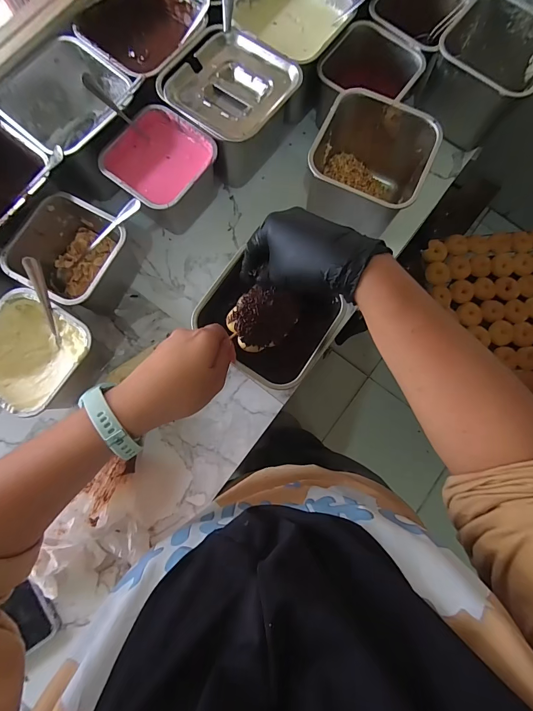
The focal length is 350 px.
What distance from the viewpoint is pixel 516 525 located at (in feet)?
0.712

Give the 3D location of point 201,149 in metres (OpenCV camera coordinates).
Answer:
(-0.083, -0.262, 0.444)

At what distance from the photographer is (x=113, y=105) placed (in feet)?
1.347

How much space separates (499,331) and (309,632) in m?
1.125

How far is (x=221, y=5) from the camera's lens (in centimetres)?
42.9

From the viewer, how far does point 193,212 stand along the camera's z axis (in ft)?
1.638

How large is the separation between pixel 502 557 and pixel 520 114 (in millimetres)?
1412

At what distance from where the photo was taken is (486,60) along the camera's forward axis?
20.40 inches

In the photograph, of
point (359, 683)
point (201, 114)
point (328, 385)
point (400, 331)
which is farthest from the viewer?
point (328, 385)

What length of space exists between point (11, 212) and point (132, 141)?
0.558 ft

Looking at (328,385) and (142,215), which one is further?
(328,385)

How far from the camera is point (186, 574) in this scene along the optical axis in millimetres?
205

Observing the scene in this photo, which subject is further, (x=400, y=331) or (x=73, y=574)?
(x=73, y=574)

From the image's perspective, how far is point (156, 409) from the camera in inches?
10.30

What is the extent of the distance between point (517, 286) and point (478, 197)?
46.1cm

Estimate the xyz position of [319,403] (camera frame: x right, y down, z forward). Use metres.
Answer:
(0.196, 0.175, 1.279)

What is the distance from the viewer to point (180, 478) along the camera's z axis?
446 millimetres

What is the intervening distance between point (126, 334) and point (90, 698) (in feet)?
1.291

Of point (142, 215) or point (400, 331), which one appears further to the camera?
point (142, 215)

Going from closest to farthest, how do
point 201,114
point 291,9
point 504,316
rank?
point 201,114 → point 291,9 → point 504,316

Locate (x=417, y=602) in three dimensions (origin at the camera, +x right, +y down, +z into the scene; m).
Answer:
(0.074, 0.120, 0.169)

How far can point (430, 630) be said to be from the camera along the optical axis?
15.9 centimetres

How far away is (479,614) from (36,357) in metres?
0.480
